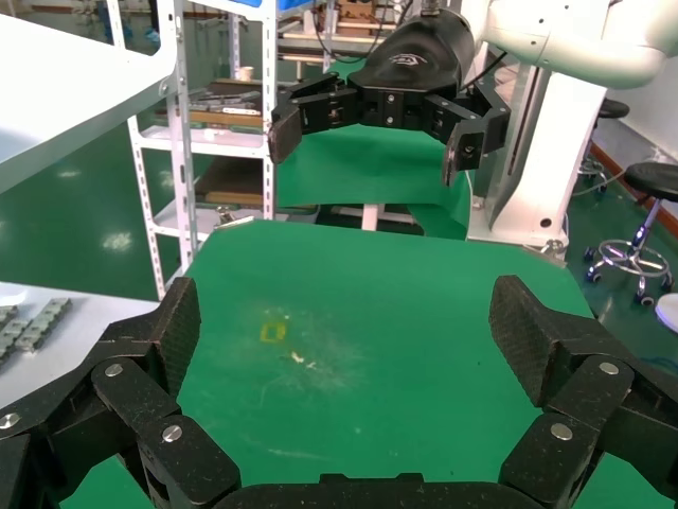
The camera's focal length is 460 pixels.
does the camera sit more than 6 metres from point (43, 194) No
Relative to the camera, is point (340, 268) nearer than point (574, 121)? Yes
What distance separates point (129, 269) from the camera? 1.99 metres
